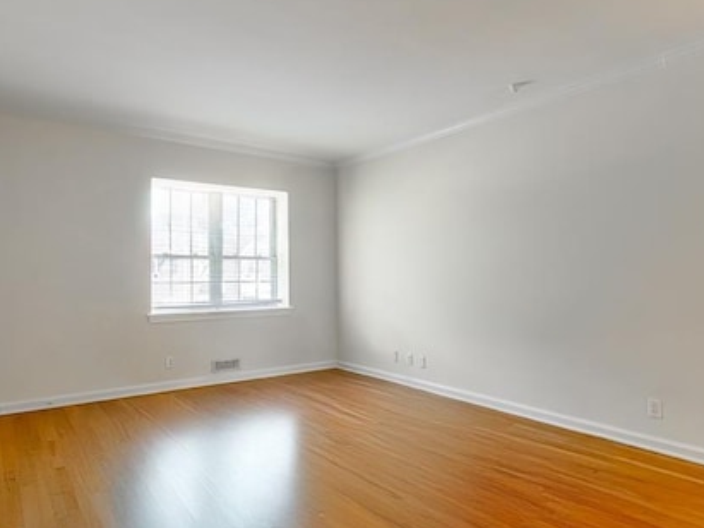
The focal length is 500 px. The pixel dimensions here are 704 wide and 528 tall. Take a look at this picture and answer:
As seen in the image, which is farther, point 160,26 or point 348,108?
point 348,108

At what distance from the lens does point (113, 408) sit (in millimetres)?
4571

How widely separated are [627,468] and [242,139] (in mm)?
4610

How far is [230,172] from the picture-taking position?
5725mm

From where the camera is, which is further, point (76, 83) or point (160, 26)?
point (76, 83)

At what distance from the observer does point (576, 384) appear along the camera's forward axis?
376 cm

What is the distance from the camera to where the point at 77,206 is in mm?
4874

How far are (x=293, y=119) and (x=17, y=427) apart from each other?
3.46m

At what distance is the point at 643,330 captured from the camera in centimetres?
338

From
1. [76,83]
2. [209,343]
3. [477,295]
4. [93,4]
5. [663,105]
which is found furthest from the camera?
[209,343]

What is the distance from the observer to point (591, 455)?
10.6 feet

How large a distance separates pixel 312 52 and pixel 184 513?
9.23 ft

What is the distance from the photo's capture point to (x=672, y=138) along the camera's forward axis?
10.6ft

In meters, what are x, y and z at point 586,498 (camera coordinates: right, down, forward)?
(1.26, 1.26, 2.61)

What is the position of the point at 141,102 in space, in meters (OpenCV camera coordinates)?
(-1.75, -1.34, 4.31)

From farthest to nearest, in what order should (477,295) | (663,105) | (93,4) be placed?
1. (477,295)
2. (663,105)
3. (93,4)

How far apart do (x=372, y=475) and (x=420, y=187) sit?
3153mm

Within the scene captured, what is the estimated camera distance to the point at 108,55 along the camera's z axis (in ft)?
11.2

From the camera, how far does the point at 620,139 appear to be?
139 inches

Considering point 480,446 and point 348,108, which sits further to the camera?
point 348,108

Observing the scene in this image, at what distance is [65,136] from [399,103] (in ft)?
10.3

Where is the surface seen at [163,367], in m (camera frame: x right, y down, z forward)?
(-1.96, 1.09, 5.26)

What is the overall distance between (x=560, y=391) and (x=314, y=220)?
366cm
